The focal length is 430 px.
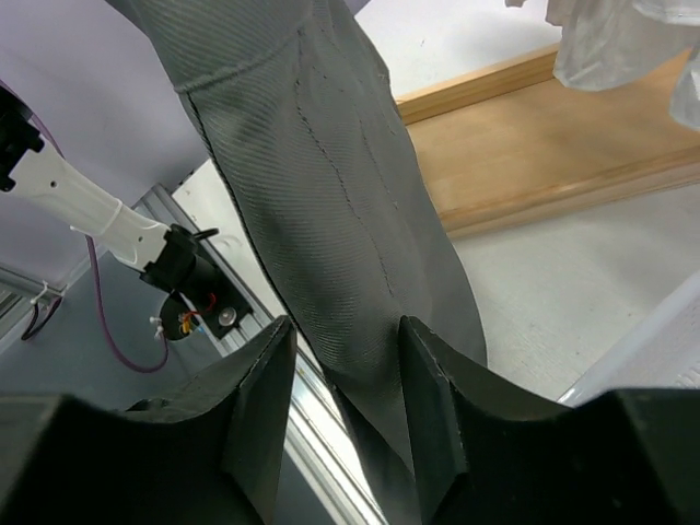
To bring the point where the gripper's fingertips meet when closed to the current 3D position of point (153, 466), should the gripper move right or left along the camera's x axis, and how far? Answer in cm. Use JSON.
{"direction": "left", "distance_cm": 1.9}

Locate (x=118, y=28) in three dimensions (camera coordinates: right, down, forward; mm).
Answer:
(-360, -364, 668)

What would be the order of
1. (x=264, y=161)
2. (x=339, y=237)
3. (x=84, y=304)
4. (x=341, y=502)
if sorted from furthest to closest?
1. (x=84, y=304)
2. (x=341, y=502)
3. (x=339, y=237)
4. (x=264, y=161)

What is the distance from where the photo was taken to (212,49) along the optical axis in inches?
3.90

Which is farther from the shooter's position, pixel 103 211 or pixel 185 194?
pixel 185 194

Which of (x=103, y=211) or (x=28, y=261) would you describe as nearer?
(x=103, y=211)

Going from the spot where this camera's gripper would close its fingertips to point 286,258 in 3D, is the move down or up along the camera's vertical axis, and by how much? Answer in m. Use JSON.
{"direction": "up", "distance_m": 0.019}

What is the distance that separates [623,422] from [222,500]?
60 mm

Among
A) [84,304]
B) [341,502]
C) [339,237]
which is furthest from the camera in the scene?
[84,304]

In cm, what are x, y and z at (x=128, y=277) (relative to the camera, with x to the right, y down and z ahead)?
(-39.7, 3.0, 77.6)

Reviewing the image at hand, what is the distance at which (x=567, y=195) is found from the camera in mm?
494

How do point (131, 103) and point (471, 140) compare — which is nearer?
point (471, 140)

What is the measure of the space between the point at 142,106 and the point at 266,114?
2.523ft

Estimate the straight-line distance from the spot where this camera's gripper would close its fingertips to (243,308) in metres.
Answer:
0.523

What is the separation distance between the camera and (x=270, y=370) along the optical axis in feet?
0.329

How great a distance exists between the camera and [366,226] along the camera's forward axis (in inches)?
5.85

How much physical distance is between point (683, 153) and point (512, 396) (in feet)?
1.729

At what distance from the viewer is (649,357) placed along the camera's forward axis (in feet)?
1.137

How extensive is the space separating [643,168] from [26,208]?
3.006 feet

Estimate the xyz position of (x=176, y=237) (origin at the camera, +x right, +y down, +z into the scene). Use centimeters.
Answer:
(-23.4, -3.2, 58.7)

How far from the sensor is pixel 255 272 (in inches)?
26.52

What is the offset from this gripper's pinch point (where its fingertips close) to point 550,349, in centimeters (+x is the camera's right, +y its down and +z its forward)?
(22.7, 7.9, 32.3)

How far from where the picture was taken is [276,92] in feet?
0.365

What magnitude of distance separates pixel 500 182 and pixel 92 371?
707 mm

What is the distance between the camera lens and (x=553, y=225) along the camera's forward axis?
0.530m

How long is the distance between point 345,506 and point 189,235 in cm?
40.7

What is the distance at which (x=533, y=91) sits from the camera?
2.028 feet
